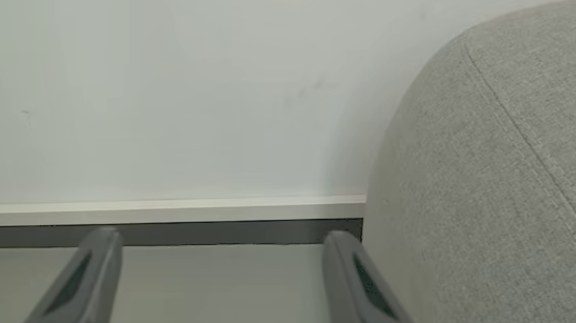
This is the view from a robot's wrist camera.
Prompt: Determine whether the white wall at (84, 5) is positioned at a distance of less than 33 inches from the camera. Return a boolean.
Response: true

Prompt: what's the real distance the white wall at (84, 5) to point (300, 300)
Reply in plain English.
Response: Straight line: 14.7 inches.

Prompt: Straight-line distance, point (4, 106) to point (412, 103)? Reply in plain English.
Response: 16.1 inches or so.

Prompt: Which of these two is further from the camera: point (185, 154), point (161, 16)? Reply in plain English.
Response: Point (185, 154) lies farther out.

Prompt: From where this photo was taken, how far away is point (412, 103)? Reply in plain English.
Response: I'd say 14.0 inches.

